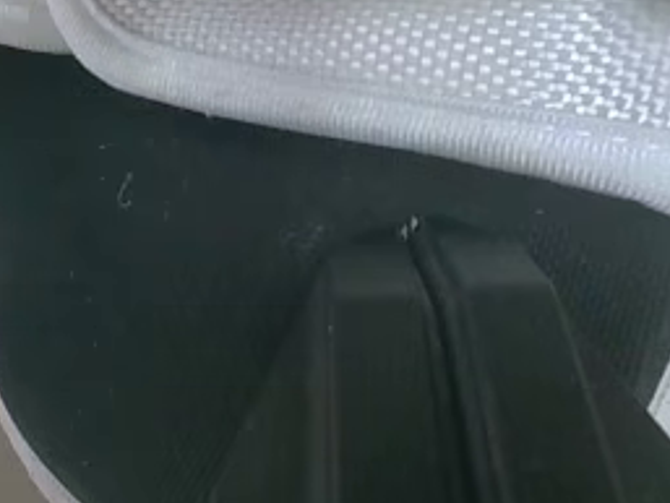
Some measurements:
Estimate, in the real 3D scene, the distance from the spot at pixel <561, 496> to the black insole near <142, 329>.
approximately 5.3cm
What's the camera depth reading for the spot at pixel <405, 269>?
approximately 7.9cm
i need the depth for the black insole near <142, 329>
approximately 10.2cm
